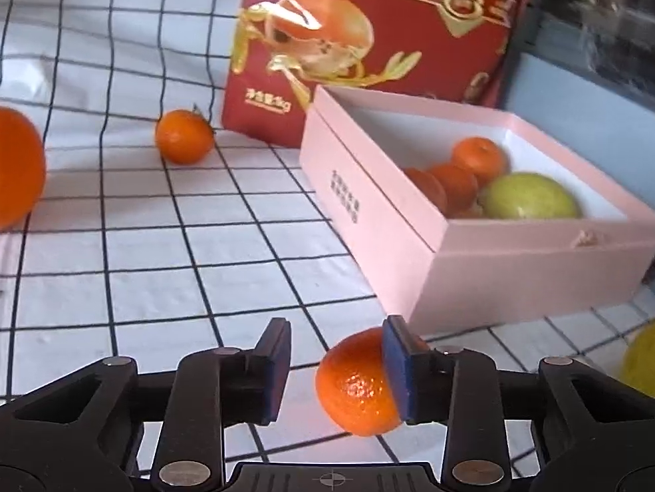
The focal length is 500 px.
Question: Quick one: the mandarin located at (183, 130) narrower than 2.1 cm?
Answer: No

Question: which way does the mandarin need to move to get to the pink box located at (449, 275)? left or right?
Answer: right

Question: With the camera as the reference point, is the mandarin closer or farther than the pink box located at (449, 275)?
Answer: farther

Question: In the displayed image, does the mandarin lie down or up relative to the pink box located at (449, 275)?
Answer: up

